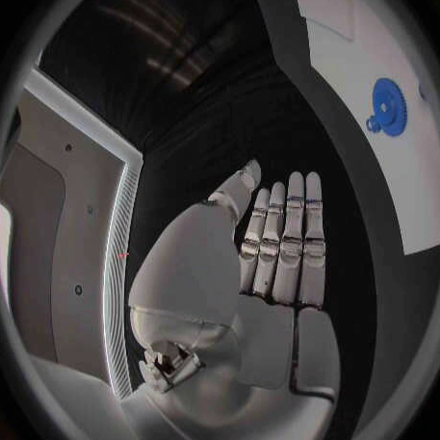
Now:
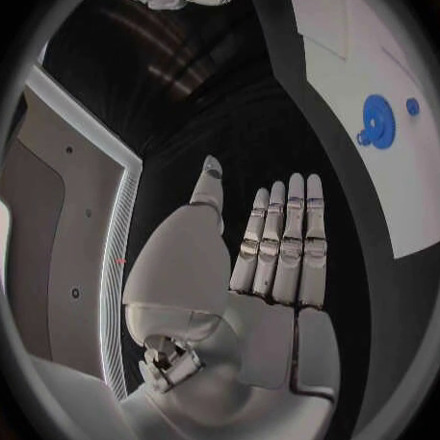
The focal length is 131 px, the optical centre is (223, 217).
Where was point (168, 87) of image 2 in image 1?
[166, 79]
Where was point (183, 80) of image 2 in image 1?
[182, 71]
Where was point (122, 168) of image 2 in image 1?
[122, 162]
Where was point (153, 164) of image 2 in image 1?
[153, 157]
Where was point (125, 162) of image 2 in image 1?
[125, 157]
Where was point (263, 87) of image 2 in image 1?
[264, 76]
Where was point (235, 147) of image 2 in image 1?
[236, 138]
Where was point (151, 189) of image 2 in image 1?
[152, 183]
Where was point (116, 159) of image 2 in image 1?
[116, 154]
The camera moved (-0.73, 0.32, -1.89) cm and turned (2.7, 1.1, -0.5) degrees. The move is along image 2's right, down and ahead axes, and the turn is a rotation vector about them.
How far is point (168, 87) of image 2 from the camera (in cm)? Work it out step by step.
In image 1: (166, 79)
Lens distortion: too large to triangulate
Estimated depth: about 93.5 cm
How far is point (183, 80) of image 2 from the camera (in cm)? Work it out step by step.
In image 1: (182, 71)
Lens distortion: too large to triangulate
Estimated depth: about 90.5 cm
